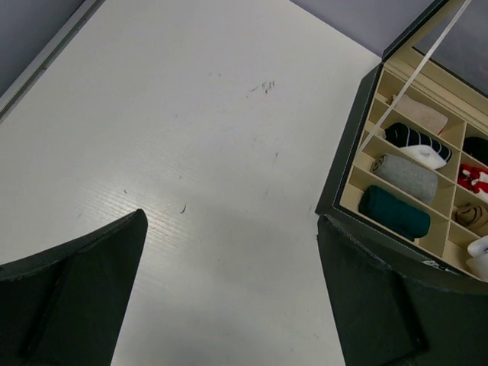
Prompt: If an object at the centre and the teal roll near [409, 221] were listed from right to left, would the teal roll be listed after or before the centre object?
Response: before

Prompt: With columns numbered from the right edge, is the column shift that would bring the teal roll to the centre negative or positive?
Response: positive

Prompt: With image rows numbered from the top starting at zero, is the row number of the white sock near [424, 154] smaller than that of the teal roll?
Response: yes

